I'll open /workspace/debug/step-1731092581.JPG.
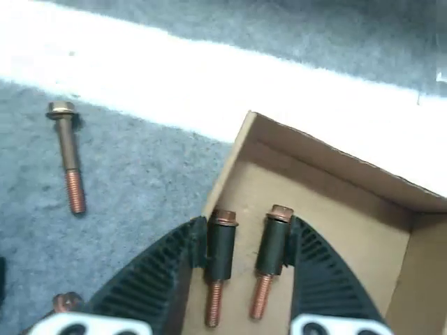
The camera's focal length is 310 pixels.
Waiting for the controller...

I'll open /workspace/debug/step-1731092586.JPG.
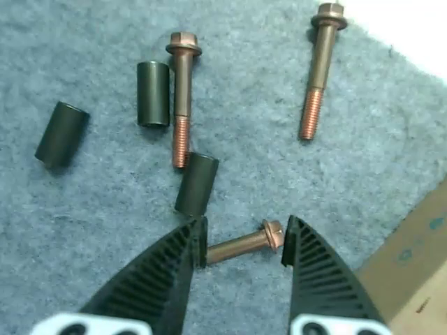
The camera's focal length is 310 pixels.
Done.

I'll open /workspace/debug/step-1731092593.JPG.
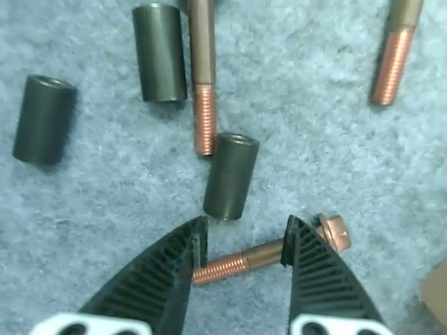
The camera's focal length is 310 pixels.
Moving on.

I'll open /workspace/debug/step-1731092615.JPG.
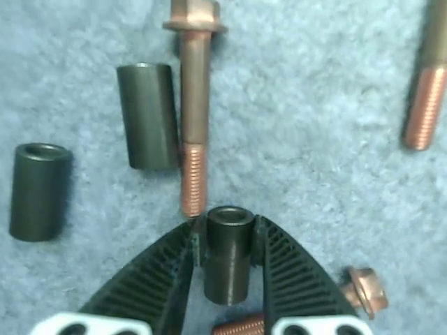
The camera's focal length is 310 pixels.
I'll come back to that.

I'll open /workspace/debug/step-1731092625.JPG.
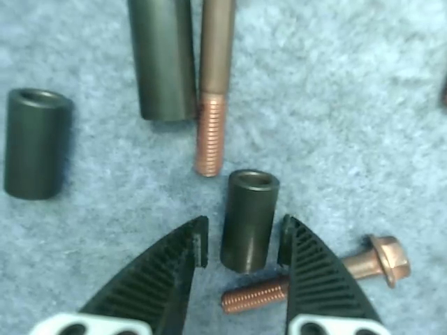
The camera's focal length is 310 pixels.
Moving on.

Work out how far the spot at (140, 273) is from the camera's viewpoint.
Depth: 88mm.

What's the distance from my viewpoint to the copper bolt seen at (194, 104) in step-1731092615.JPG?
Roughly 104mm.

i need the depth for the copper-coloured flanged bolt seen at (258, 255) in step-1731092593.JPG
142mm.

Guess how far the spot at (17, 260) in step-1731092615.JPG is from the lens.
Depth: 137mm.

